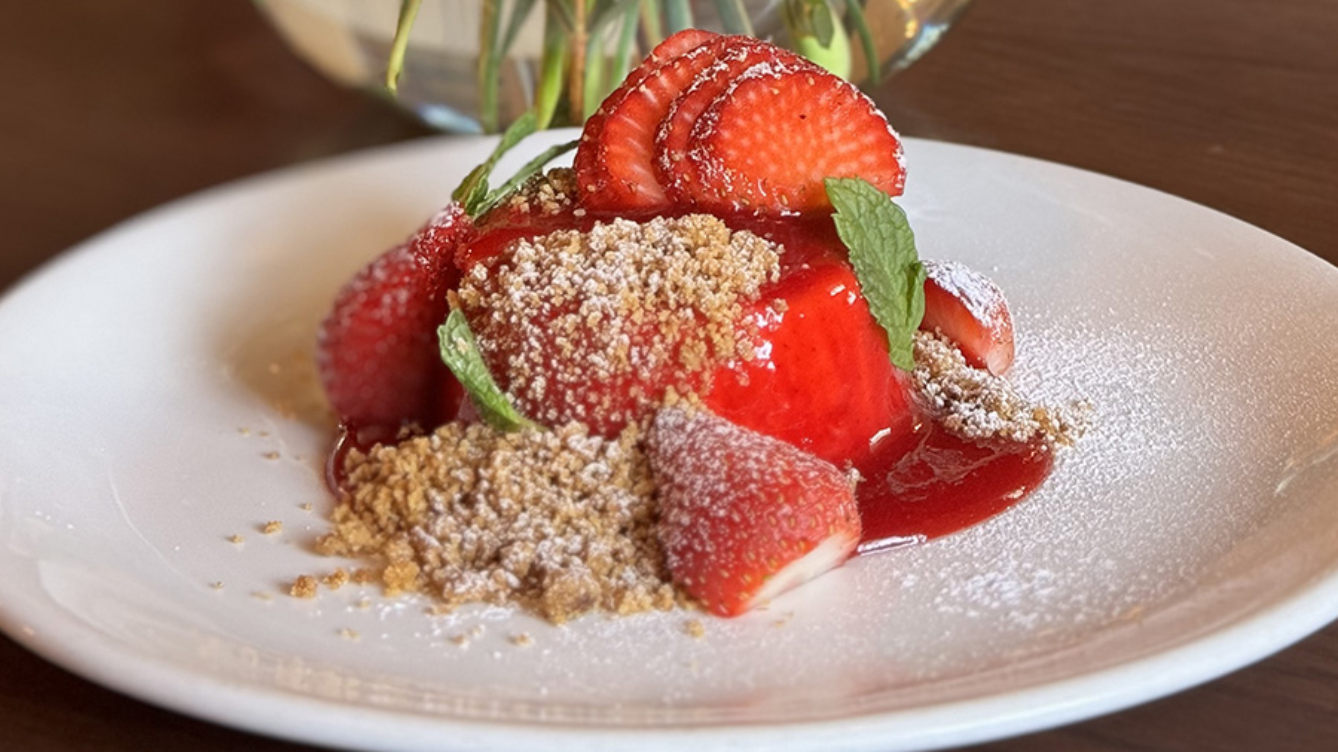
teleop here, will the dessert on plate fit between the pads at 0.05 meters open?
No.
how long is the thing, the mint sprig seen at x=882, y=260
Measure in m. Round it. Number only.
0.03
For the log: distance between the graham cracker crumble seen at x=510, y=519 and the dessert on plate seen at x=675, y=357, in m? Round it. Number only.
0.04
